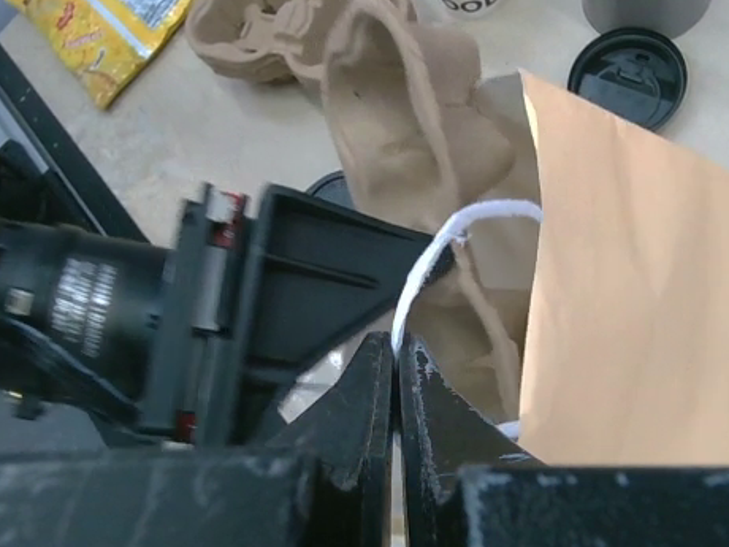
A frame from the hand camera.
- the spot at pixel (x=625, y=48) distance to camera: 504 mm
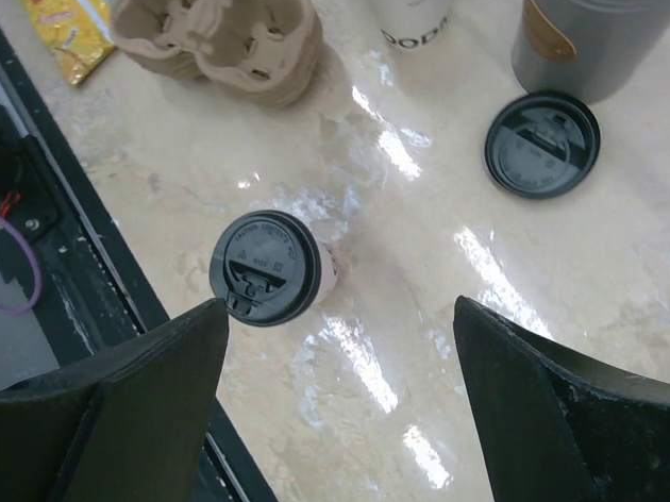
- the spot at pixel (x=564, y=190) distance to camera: 350 mm
